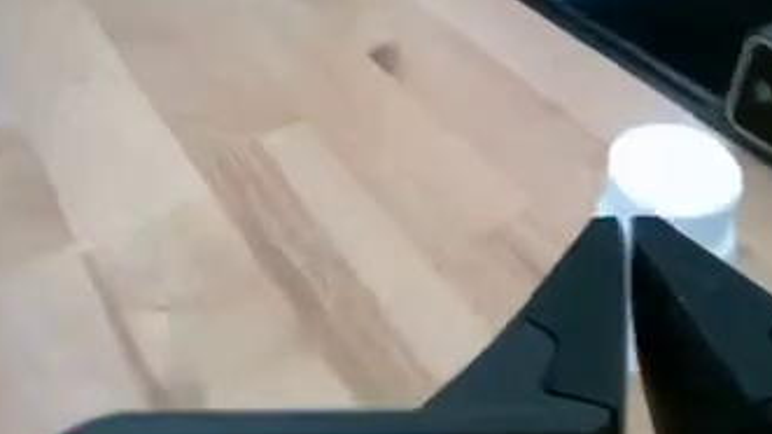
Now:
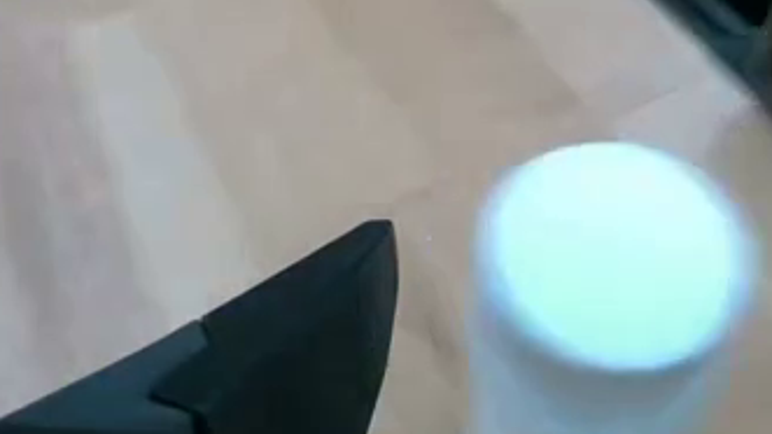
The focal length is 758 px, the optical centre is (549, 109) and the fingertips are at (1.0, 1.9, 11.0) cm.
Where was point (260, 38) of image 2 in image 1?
[389, 132]
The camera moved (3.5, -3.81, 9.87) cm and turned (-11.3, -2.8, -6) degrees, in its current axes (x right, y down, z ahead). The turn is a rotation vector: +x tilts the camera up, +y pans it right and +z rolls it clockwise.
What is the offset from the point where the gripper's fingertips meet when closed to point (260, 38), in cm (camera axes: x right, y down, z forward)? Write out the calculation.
Same point in image 1: (389, 132)
Lens distortion: small
With the camera's turn undone = (389, 132) rotated by (11.3, 2.8, 6) degrees = (432, -33)
Disparity in x = 432 - 260 = 172 px
Pixels from centre = 432 - 549 = -117 px
Depth = (focal length * move right - pixels from centre * move ahead) / disparity = (758 * 3.5 - (-117) * 9.87) / 172 = (2653 - (-1154.79)) / 172 = 3807.79 / 172 = 22.1 cm
Right of the camera = (x - centre x) * depth / focal length = (260 - 549) * 22.1 / 758 = -8.4 cm
Down from the camera = (y - centre y) * depth / focal length = (38 - 109) * 22.1 / 758 = -2.1 cm
From the fingertips = (right, down, depth) - fingertips = (-8.4, -2.1, 22.1) - (1.0, 1.9, 11.0) = (-9.4, -4.0, 11.1) cm
Between the fingers? no
